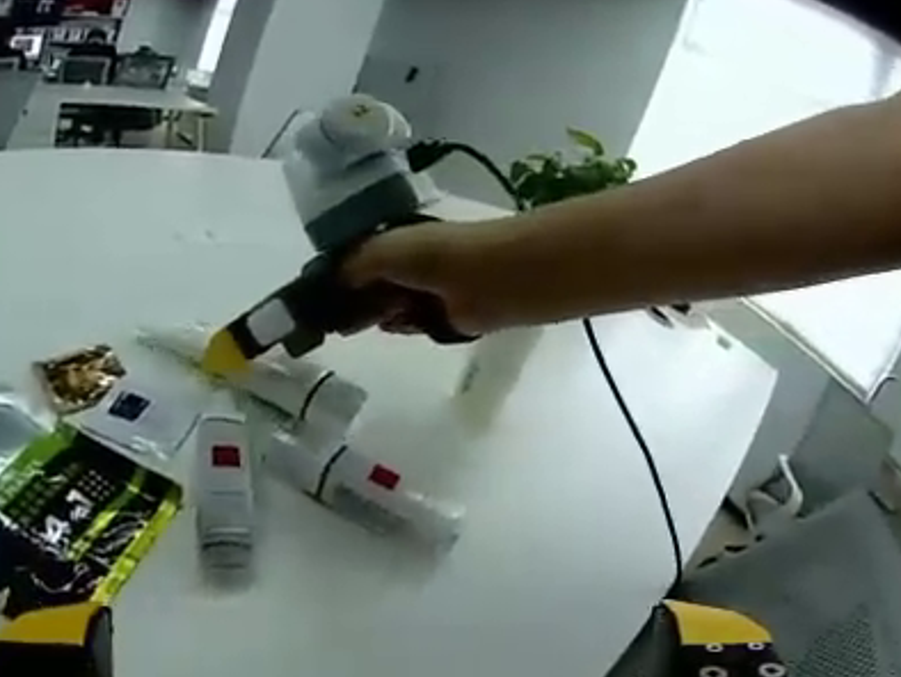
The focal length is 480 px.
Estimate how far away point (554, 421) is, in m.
0.450
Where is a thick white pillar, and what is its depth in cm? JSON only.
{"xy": [273, 62], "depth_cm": 229.0}
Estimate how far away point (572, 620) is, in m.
0.258
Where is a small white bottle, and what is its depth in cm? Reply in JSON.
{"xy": [355, 486], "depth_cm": 26.6}
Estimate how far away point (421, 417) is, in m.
0.385
